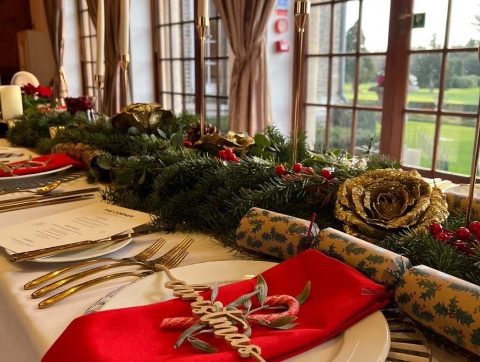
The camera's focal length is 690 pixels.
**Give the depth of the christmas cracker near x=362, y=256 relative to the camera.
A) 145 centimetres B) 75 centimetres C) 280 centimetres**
B)

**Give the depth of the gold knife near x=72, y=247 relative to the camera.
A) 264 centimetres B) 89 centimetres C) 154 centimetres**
B)

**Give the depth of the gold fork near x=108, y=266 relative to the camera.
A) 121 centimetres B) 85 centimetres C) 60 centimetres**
B)

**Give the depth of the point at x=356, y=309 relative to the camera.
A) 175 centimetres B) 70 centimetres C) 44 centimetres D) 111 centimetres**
B)

